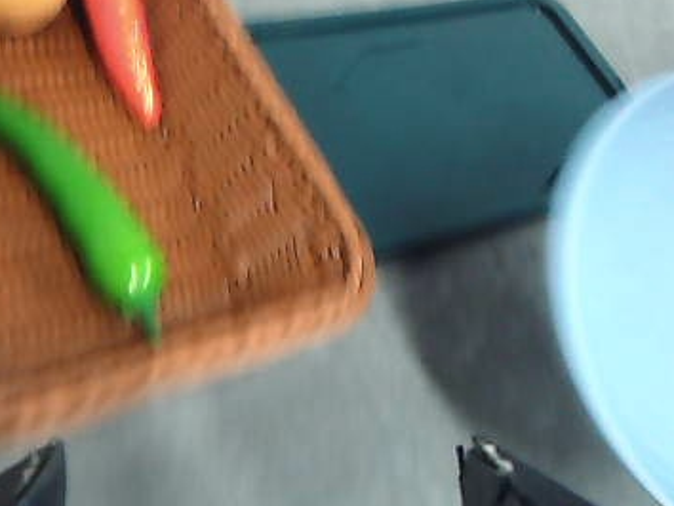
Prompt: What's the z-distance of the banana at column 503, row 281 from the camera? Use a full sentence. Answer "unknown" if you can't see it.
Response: unknown

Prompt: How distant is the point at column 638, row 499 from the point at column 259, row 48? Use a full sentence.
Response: The 3D distance between the point at column 259, row 48 and the point at column 638, row 499 comes to 30.8 cm.

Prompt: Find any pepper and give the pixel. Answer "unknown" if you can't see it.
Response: column 35, row 170

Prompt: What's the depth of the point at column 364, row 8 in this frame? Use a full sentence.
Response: The camera is separated from the point at column 364, row 8 by 55.4 cm.

